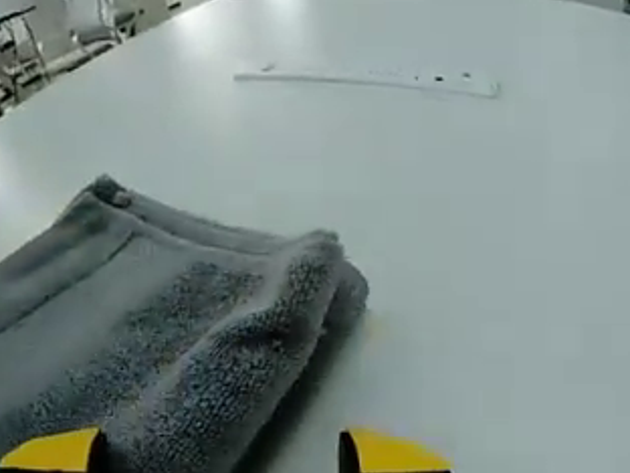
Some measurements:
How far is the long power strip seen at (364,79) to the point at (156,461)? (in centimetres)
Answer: 39.7
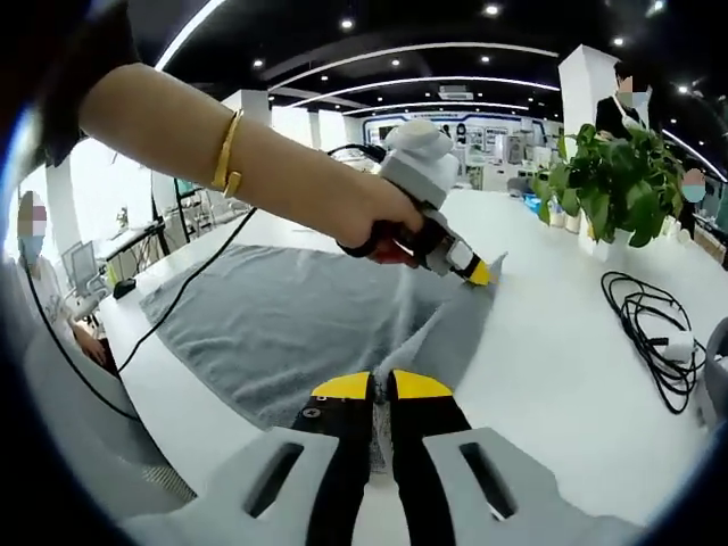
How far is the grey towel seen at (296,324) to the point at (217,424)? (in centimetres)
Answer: 16.5
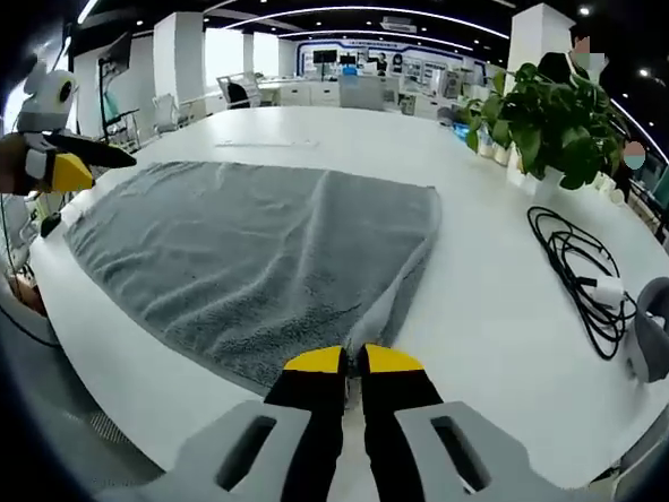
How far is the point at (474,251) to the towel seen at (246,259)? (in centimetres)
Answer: 26.0
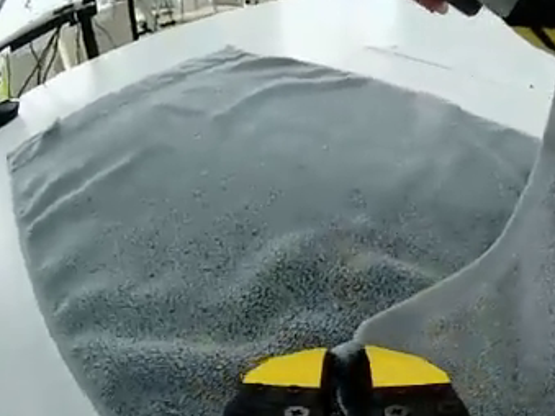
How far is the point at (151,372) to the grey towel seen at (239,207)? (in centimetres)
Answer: 10.8
